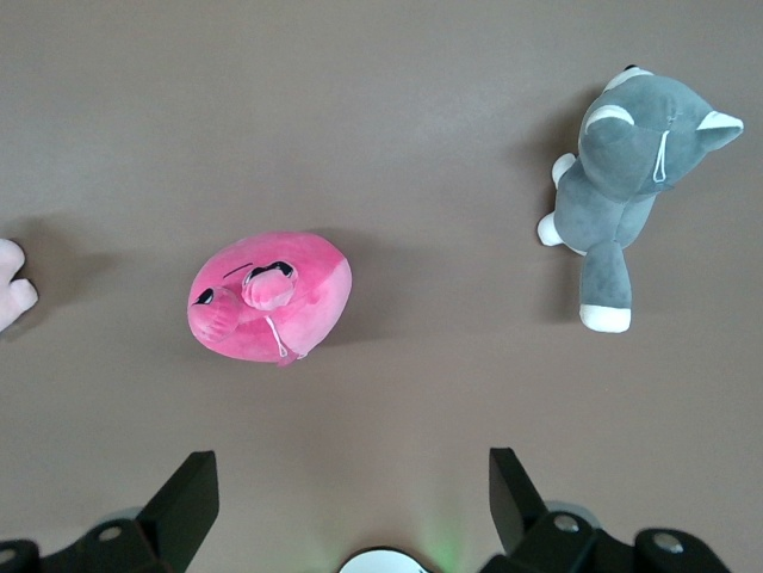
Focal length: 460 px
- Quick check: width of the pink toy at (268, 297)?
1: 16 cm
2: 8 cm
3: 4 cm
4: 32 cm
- 1
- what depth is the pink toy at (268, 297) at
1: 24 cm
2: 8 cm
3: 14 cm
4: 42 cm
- 4
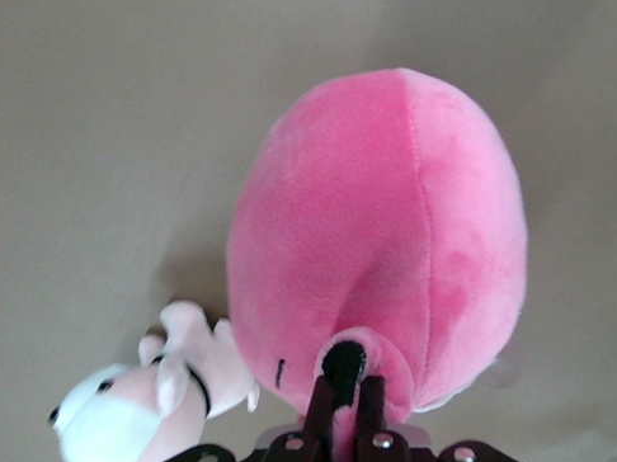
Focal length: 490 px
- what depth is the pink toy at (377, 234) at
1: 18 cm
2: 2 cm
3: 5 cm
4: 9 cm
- 1
